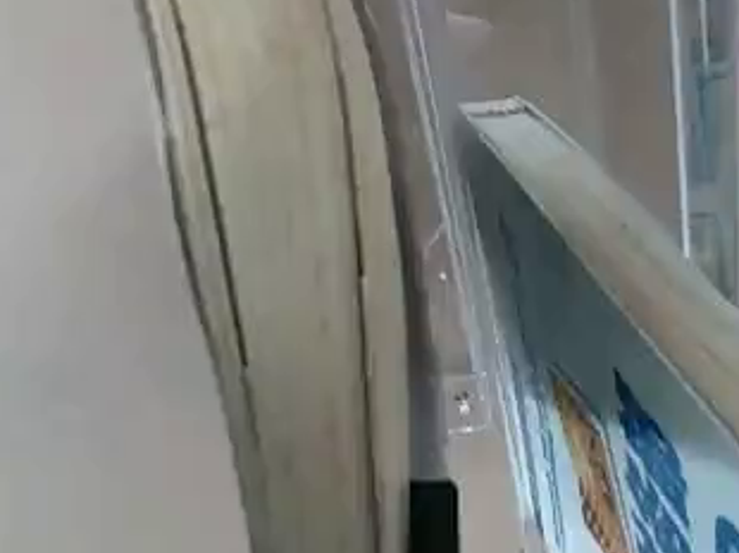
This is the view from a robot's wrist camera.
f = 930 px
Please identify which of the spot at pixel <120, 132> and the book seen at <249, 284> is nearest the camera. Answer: The book seen at <249, 284> is closest.
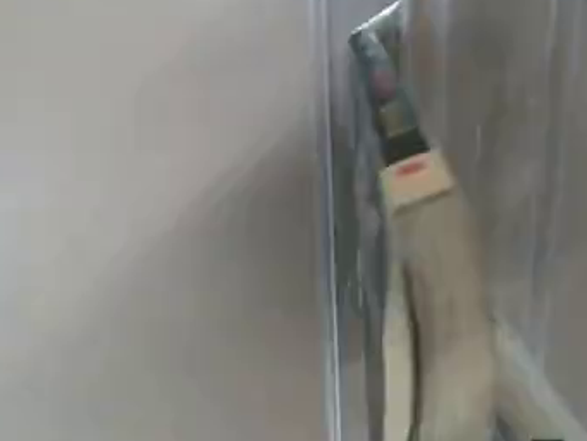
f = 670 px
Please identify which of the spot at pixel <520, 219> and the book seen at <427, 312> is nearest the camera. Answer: The book seen at <427, 312> is closest.
